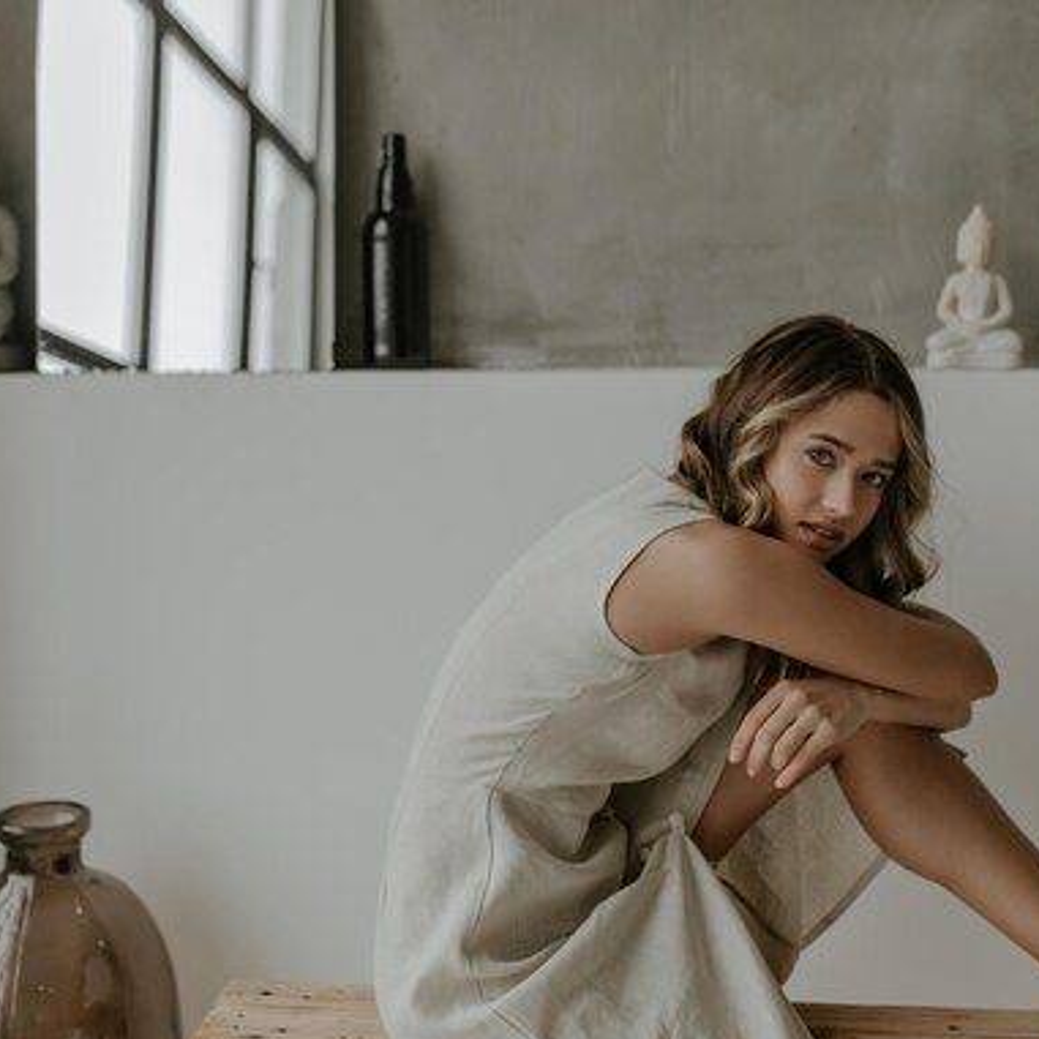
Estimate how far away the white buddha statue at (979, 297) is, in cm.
206.1
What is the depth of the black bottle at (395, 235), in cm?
218.0
